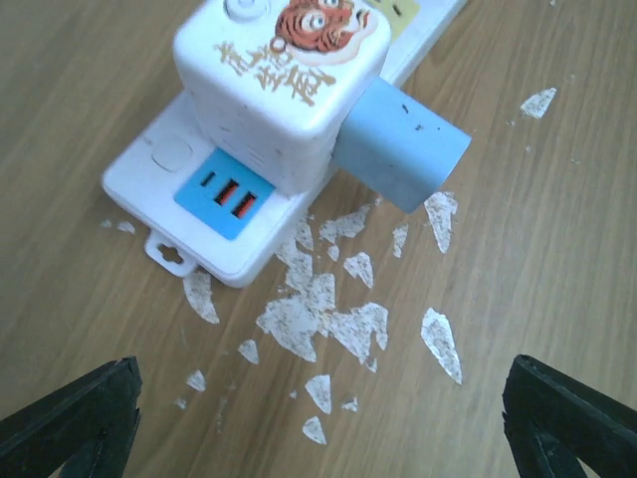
real distance pixel <428, 455> to pixel <280, 335> (meters): 0.09
estimated depth of pixel <219, 167> (meters): 0.17
distance from pixel <574, 305> to pixel <378, 307> (meters): 0.10
camera range to pixel <378, 307> (meters): 0.19
pixel <208, 366> distance from lens (meters): 0.18
pixel <574, 305> depth from viewpoint (meters): 0.20
